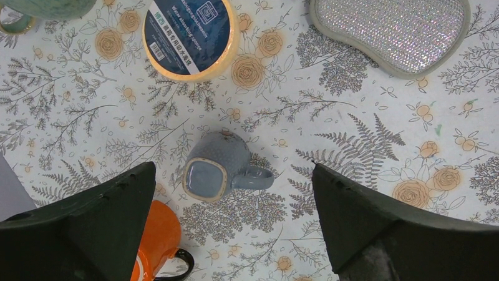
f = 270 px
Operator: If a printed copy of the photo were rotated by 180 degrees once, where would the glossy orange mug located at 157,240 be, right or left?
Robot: right
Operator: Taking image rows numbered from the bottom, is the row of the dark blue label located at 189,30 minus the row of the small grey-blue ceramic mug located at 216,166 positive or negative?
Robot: positive
